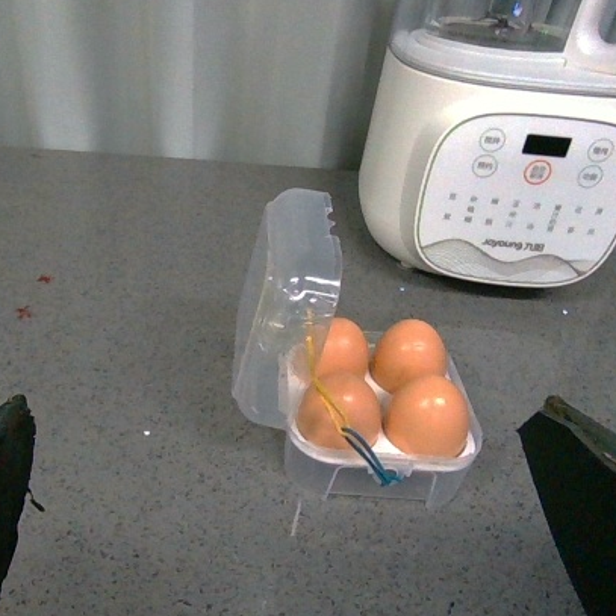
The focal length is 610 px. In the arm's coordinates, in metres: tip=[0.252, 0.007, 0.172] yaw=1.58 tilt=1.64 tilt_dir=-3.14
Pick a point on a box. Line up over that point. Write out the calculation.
Box: pixel (291, 291)
Spot straight below the gripper: below the picture
Offset right in the picture ≈ 0.021 m
Offset up in the picture ≈ 0.143 m
Picture right, in the arm's axes = (cos(yaw), sin(yaw)) = (cos(1.58), sin(1.58)) = (-0.009, 1.000)
Picture up, in the arm's axes = (-sin(yaw), cos(yaw)) = (-1.000, -0.009)
Move = offset right * picture right + offset up * picture up = 0.021 * (-0.009, 1.000) + 0.143 * (-1.000, -0.009) = (-0.143, 0.020) m
Goal = tip + move = (0.252, 0.007) + (-0.143, 0.020) = (0.109, 0.027) m
Distance to move = sqrt((-0.143)^2 + 0.020^2) = 0.144 m
Lined up before the move (within 0.02 m)? 0.144 >= 0.02, so no
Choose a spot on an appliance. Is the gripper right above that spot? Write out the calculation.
Appliance: pixel (522, 94)
Spot straight below the gripper: below the picture
Offset right in the picture ≈ 0.195 m
Offset up in the picture ≈ 0.338 m
Picture right, in the arm's axes = (cos(yaw), sin(yaw)) = (cos(1.58), sin(1.58)) = (-0.009, 1.000)
Picture up, in the arm's axes = (-sin(yaw), cos(yaw)) = (-1.000, -0.009)
Move = offset right * picture right + offset up * picture up = 0.195 * (-0.009, 1.000) + 0.338 * (-1.000, -0.009) = (-0.340, 0.192) m
Goal = tip + move = (0.252, 0.007) + (-0.340, 0.192) = (-0.088, 0.199) m
Distance to move = sqrt((-0.340)^2 + 0.192^2) = 0.390 m
Lined up (within 0.02 m)? 0.390 >= 0.02, so no
